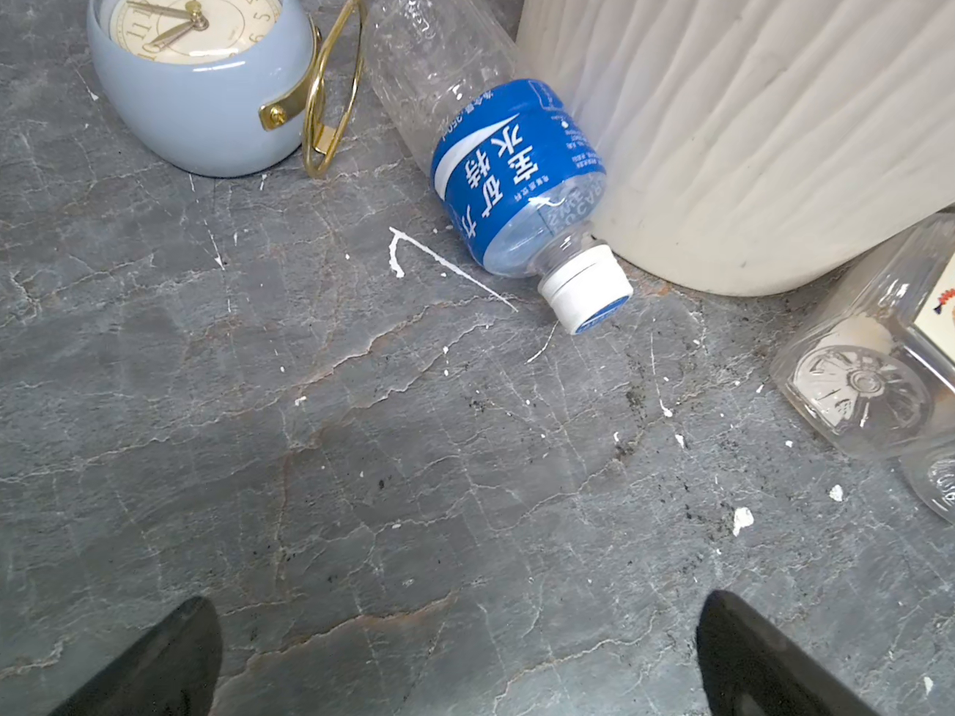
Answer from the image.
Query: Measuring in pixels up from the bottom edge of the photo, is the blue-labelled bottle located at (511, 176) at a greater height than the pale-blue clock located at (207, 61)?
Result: No
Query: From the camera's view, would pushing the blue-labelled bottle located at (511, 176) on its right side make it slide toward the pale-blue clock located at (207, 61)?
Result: Yes
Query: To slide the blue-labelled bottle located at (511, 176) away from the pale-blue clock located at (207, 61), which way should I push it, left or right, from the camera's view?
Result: Right
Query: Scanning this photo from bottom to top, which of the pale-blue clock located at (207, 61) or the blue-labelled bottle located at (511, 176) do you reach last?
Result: The pale-blue clock
